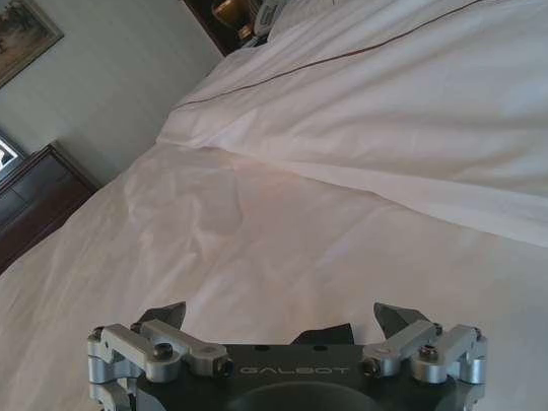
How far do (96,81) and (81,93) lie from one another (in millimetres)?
155

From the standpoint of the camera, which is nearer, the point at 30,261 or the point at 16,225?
the point at 30,261

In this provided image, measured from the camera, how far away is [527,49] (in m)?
0.289

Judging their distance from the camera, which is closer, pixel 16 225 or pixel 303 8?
pixel 303 8

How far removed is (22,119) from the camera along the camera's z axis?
9.832 feet

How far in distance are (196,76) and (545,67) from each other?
11.381 feet

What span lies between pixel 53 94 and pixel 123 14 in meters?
0.839

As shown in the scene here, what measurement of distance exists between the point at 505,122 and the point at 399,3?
279mm

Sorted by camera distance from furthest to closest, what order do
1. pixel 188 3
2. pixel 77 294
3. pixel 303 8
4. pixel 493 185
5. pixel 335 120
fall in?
pixel 188 3
pixel 303 8
pixel 77 294
pixel 335 120
pixel 493 185

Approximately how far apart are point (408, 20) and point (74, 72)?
3.246 meters

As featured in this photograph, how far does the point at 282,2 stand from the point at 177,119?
1.103 metres

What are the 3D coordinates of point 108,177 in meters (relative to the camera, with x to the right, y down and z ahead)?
(-1.405, -0.239, 3.331)

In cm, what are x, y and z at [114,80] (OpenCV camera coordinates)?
(-129.7, -101.2, 321.3)

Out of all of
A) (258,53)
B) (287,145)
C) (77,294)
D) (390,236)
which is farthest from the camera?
(258,53)

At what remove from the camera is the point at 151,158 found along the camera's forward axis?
1224 mm

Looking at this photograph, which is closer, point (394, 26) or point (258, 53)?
point (394, 26)

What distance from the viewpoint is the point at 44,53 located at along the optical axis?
2975mm

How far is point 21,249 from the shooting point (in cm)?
274.8

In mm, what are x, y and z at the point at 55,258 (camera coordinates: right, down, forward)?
(-617, 149, 1094)

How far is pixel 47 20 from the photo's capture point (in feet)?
9.653

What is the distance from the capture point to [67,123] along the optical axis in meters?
3.134

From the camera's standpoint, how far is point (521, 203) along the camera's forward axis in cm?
23.9

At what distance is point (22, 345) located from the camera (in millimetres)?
720
